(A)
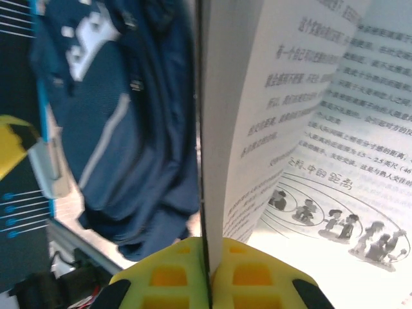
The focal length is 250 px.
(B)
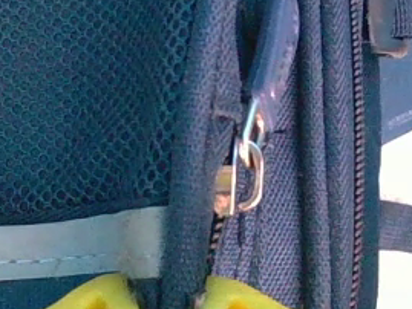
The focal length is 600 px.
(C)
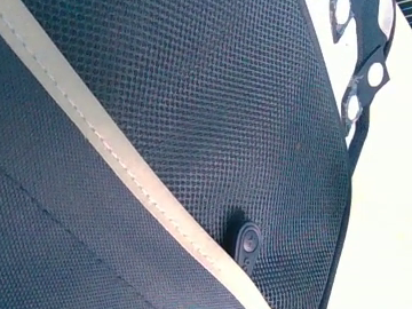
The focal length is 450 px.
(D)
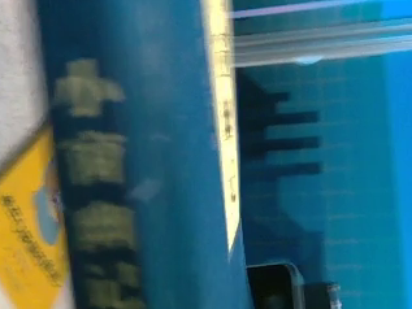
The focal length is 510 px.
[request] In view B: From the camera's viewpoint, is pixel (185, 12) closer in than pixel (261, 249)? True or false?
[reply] true
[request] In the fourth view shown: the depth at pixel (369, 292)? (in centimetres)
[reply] 72.5
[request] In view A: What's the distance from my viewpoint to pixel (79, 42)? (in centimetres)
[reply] 35.5
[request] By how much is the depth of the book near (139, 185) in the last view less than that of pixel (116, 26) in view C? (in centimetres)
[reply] 5.7
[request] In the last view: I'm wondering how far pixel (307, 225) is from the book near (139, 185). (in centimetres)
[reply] 74.7
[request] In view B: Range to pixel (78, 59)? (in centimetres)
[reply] 10.2
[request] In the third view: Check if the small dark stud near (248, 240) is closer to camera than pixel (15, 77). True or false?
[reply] false
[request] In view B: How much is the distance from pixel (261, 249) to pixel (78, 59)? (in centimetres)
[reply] 4.7
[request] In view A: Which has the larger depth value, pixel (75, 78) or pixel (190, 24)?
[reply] pixel (75, 78)
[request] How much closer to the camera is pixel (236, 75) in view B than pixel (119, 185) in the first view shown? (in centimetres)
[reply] 22.4
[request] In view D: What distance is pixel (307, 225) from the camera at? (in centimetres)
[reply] 77.6
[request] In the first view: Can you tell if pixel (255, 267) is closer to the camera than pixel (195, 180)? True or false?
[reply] true
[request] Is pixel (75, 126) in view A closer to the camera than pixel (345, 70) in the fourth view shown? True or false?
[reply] true
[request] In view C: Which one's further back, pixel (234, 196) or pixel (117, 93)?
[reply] pixel (234, 196)
